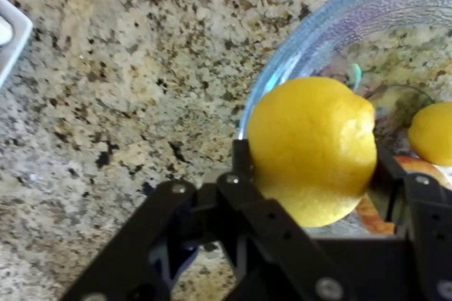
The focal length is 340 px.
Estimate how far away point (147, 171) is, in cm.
38.8
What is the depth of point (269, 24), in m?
0.322
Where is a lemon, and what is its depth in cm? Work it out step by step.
Position in the image: (310, 136)
Edges: (308, 78), (315, 226)
Span in pixels = √((315 - 308)² + (226 - 78)²) = 148 px
True span ≈ 6.5 cm
Distance from the camera = focal length · true span / span in pixels = 340 · 6.5 / 148 = 14.9 cm
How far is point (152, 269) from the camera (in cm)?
8.5
